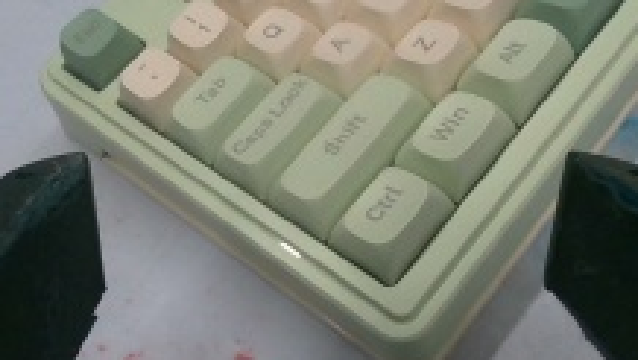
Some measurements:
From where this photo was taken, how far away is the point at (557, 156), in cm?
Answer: 13.9cm
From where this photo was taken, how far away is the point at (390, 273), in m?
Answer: 0.130m
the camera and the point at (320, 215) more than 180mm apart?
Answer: No
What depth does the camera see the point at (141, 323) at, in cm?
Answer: 16.7cm
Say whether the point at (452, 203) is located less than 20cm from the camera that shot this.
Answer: Yes
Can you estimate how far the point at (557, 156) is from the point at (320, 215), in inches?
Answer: 2.1in
